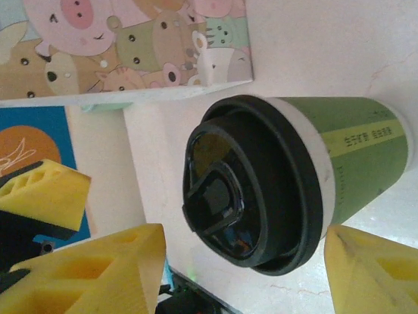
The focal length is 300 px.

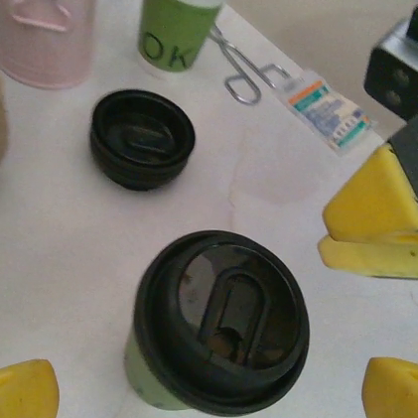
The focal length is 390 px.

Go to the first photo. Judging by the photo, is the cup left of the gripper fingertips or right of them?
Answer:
right
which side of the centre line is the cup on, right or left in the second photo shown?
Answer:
left
